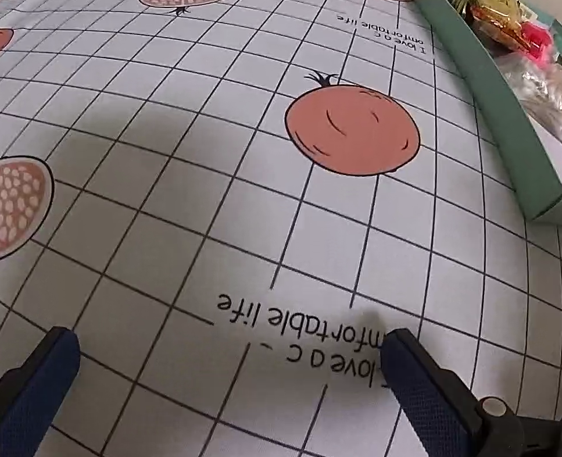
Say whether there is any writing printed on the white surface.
Yes, there is.
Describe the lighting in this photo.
Rather dim and soft, but clear enough to see
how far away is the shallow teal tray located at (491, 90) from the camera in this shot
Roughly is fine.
18 centimeters from the camera.
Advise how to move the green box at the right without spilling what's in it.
Keep it level and move it slowly, holding it firmly by its sides.
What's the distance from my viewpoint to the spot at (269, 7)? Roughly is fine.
22 centimeters or so.
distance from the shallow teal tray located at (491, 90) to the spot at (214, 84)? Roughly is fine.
My estimate is 16 centimeters.
